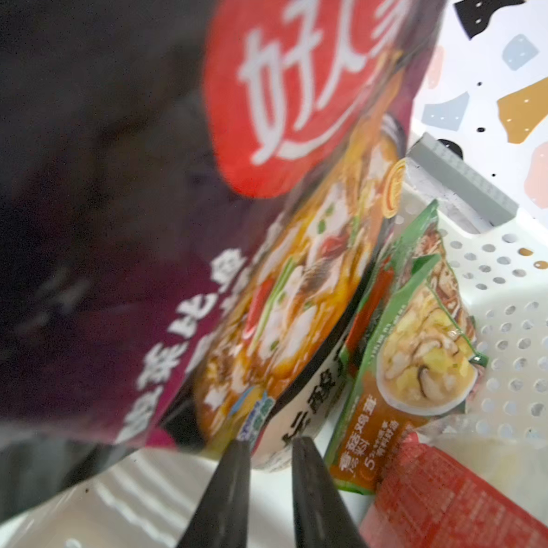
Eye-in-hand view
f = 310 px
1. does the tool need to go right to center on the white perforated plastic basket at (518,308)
yep
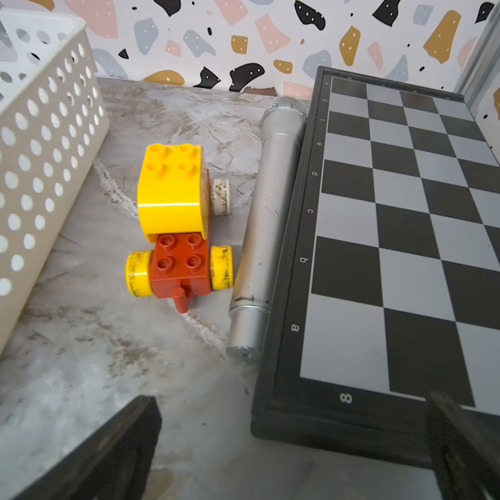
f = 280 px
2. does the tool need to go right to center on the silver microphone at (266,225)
nope
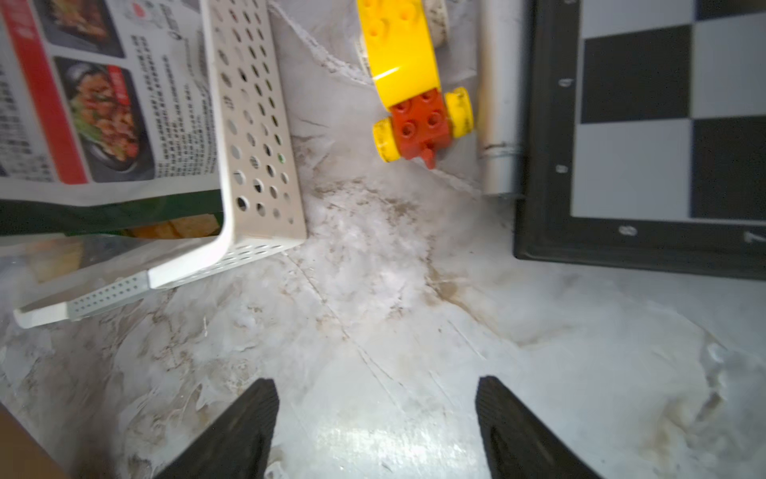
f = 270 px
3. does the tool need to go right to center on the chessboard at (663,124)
yep
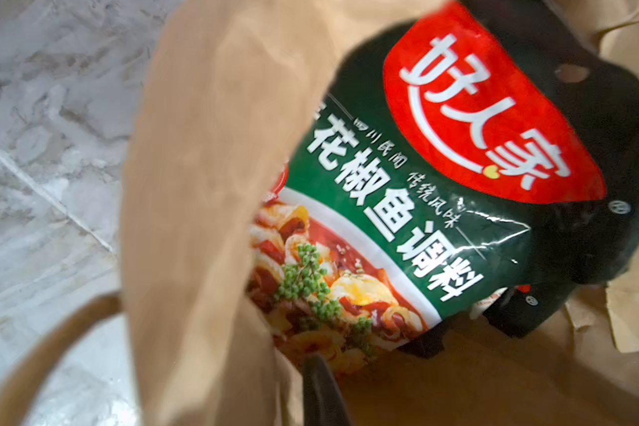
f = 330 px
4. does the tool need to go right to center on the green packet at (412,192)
yep
